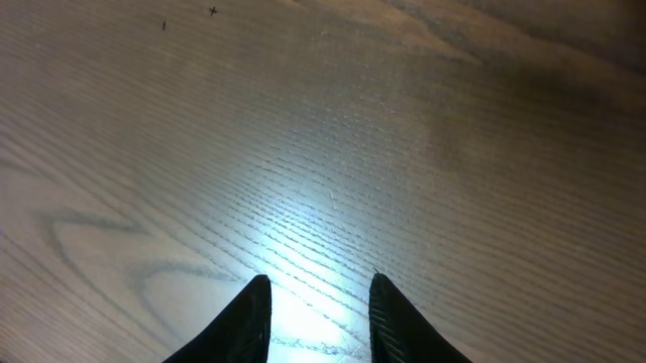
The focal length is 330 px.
(1) How far from the camera would you say the spot at pixel (607, 259) is? Answer in a sentence.
Solution: From the lens, the spot at pixel (607, 259) is about 167 mm away.
(2) How far from the camera would you say the spot at pixel (499, 61) is? Answer in a sentence.
Solution: From the lens, the spot at pixel (499, 61) is about 169 mm away.
(3) How far from the camera would you say the spot at pixel (313, 118) is? Answer in a sentence.
Solution: From the lens, the spot at pixel (313, 118) is about 201 mm away.
